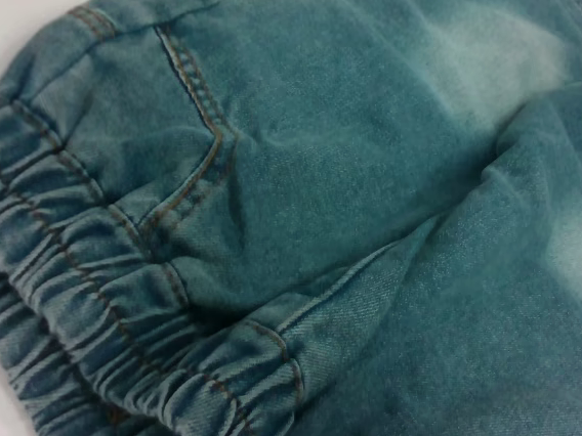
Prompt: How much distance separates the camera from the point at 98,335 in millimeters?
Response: 192mm.

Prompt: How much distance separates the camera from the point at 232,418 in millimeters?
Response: 188mm.

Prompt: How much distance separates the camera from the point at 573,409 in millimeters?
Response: 267mm.

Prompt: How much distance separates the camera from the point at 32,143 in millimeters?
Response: 215mm.

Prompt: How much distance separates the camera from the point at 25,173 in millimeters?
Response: 209mm.

